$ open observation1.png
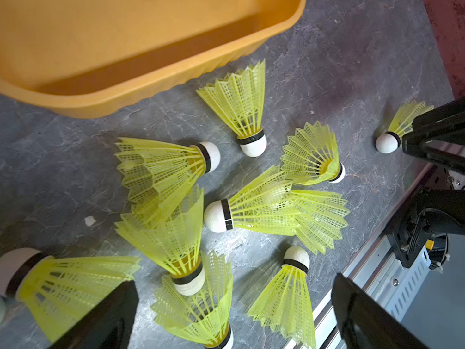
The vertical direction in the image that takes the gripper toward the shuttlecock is up.
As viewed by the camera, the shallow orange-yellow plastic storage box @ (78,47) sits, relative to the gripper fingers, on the left.
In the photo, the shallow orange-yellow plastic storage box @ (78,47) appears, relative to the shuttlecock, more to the left.
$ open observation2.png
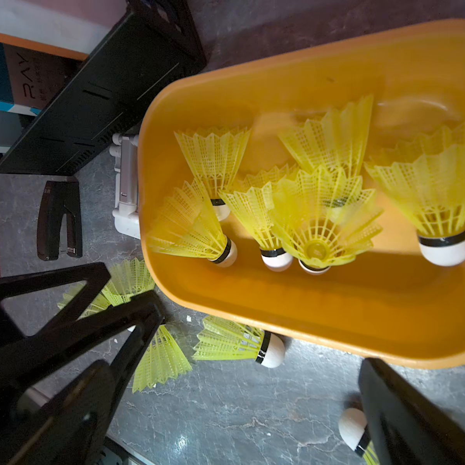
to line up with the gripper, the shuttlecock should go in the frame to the left.
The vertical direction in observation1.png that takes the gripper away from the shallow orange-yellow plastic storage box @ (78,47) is down.
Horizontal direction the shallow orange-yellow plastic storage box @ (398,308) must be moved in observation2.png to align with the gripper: left.
